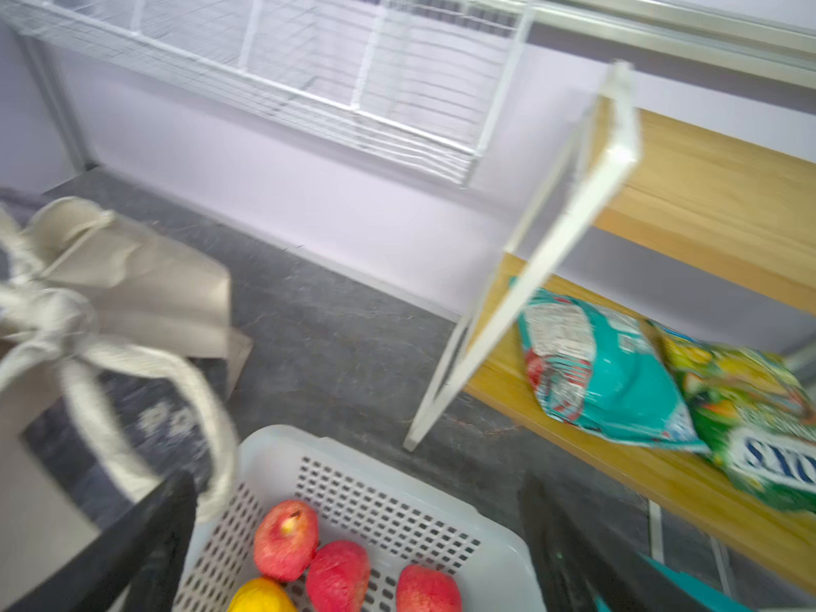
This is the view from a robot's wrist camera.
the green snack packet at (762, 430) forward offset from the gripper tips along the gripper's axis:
0.13 m
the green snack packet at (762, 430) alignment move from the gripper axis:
Right: 0.32 m and down: 0.12 m
